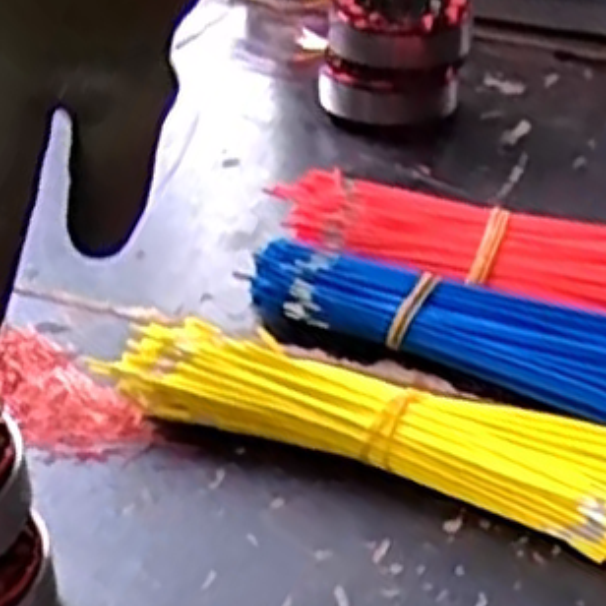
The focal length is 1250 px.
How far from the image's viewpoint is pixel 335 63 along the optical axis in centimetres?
77.9

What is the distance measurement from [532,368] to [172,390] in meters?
0.158

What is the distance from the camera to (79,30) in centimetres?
29.4

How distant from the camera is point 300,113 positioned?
821 millimetres

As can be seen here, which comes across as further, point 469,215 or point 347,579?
point 469,215

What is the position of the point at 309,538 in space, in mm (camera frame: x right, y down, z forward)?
(2, 91, 479)

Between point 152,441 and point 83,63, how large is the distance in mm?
259

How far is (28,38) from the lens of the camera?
0.293 m

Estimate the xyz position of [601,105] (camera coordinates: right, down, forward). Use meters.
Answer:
(0.197, -0.131, 0.830)

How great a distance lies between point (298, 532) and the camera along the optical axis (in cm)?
48.0

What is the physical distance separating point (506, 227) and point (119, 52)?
0.356 meters

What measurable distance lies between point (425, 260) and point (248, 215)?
0.128 meters

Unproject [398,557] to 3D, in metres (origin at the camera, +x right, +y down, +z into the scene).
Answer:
(0.036, 0.097, 0.467)

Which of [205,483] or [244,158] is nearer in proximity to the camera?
[205,483]

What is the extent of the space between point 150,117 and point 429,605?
0.217 metres

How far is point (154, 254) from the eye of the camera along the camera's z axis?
2.191ft

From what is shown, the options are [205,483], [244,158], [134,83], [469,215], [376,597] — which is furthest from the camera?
[244,158]

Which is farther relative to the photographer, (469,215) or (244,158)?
(244,158)

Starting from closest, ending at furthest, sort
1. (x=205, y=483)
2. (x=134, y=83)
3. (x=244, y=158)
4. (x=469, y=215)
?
(x=134, y=83), (x=205, y=483), (x=469, y=215), (x=244, y=158)

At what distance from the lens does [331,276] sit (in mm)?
595

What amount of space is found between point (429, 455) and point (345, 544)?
0.049 metres

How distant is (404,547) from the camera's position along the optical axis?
1.544ft

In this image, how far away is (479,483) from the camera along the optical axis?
480mm
